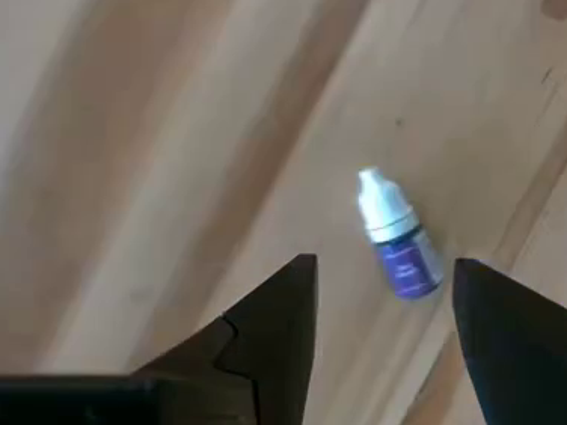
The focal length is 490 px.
What is the true 3D distance from the tiny dark-and-white bottle at (395, 235) to point (73, 201)?
A. 4.7 inches B. 6.8 inches
A
Depth reading at the tiny dark-and-white bottle at (395, 235)?
A. 6.8 inches B. 3.2 inches
A
How far are point (501, 250) and point (279, 210) from each other?
A. 2.3 inches B. 3.6 inches
B
